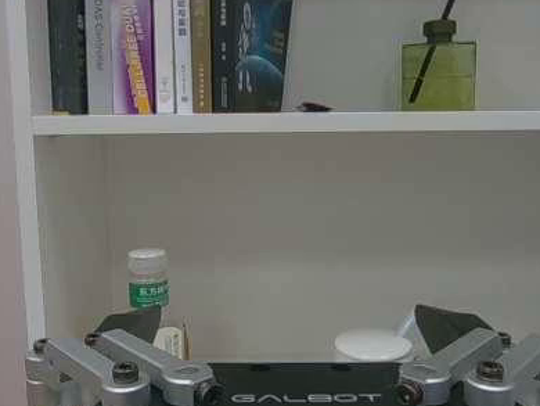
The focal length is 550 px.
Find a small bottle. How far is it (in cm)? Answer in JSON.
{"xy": [447, 82], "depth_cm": 68.7}
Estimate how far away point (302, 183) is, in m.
0.766
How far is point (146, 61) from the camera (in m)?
0.566
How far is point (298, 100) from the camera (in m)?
0.704
